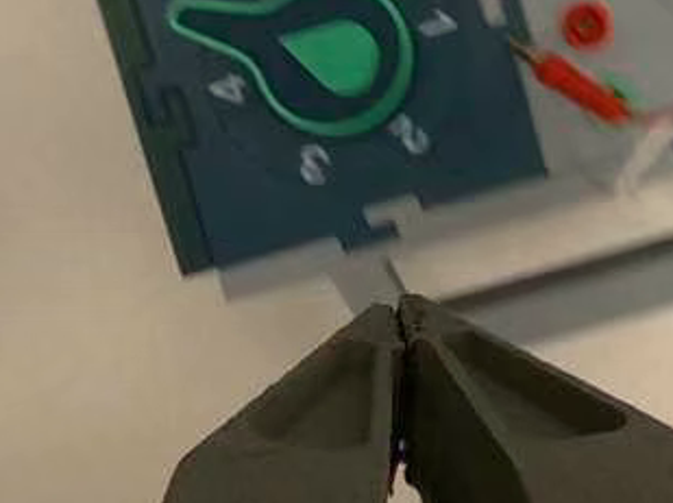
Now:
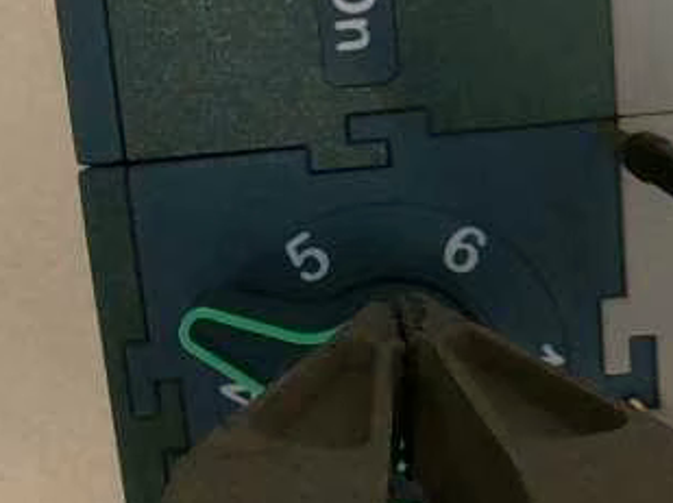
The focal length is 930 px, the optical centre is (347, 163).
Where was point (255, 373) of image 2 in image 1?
[234, 70]
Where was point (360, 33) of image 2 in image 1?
out of view
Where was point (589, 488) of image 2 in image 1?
on the gripper
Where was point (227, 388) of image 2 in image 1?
[214, 82]
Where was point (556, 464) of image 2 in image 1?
on the gripper
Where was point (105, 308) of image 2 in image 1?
[119, 47]
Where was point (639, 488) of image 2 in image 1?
on the gripper
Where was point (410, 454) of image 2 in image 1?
on the gripper
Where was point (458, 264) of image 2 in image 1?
out of view
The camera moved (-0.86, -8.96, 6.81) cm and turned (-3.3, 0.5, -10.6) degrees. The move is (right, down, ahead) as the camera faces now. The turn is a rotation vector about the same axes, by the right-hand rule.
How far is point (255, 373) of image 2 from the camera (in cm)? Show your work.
In image 1: (234, 70)
Lens distortion: small
Without the rotation = (234, 70) rotated by (3.3, -0.5, 10.6) degrees = (249, -4)
Disparity in y = -4 − 373 = -377 px
Pixels from centre = -4 − 163 = -167 px
Depth = (focal length × move down − pixels from centre × move ahead) / disparity = (930 × (-8.96) − (-167) × 6.81) / (-377) = (-8332.8 − (-1137.27)) / (-377) = -7195.53 / (-377) = 19.1 cm
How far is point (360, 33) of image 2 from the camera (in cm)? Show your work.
In image 1: out of view, so can't triangulate
Estimated depth ≈ 18.3 cm
